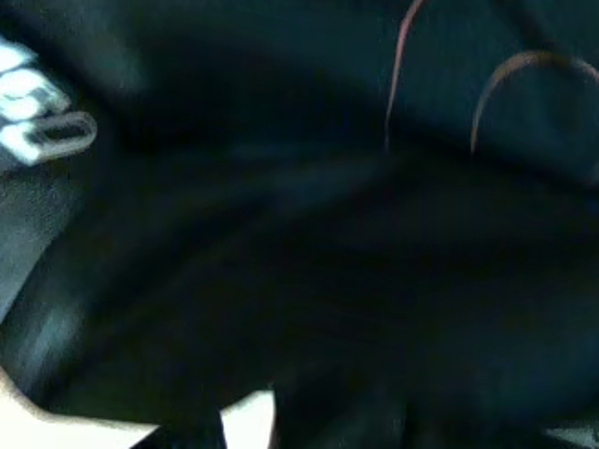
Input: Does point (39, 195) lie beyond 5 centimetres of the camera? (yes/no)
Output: Yes.
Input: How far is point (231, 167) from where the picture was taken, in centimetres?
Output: About 9.7 centimetres.
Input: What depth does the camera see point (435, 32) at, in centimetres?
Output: About 8.7 centimetres.
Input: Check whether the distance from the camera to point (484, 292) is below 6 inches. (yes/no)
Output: Yes.
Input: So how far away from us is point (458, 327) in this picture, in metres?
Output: About 0.094 metres.
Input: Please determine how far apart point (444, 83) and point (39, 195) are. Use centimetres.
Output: About 6.8 centimetres.
